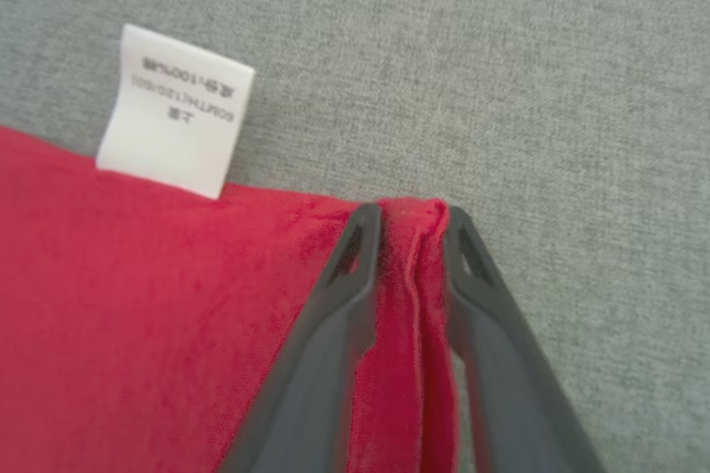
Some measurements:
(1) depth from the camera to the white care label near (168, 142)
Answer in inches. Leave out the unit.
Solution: 3.9
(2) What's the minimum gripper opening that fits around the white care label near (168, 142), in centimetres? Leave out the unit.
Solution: 2.6
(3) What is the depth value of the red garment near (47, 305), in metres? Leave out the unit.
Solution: 0.095
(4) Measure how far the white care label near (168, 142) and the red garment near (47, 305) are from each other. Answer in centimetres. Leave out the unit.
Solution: 4.2
